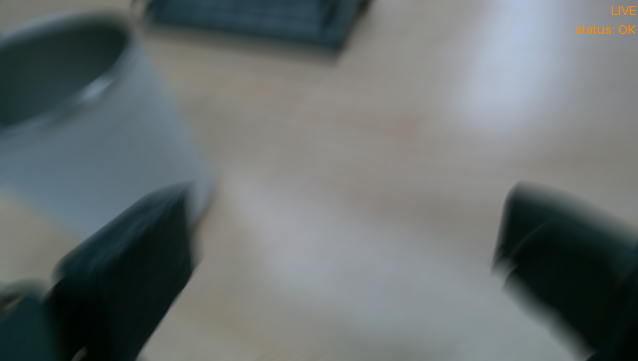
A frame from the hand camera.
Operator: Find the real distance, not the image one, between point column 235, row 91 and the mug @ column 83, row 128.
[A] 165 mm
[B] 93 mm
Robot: A
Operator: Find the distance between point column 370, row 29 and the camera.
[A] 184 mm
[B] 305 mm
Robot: B
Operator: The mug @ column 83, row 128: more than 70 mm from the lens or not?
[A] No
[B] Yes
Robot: B
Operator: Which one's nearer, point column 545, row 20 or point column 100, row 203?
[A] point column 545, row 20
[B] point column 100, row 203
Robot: B
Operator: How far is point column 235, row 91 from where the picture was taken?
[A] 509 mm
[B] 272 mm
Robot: B
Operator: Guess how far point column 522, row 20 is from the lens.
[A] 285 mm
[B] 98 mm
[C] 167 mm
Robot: A
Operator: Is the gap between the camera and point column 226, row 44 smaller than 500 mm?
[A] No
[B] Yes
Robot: B
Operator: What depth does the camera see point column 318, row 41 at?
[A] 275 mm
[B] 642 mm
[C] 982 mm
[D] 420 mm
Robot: A
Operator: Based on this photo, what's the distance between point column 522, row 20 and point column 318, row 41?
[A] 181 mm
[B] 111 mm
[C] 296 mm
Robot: A
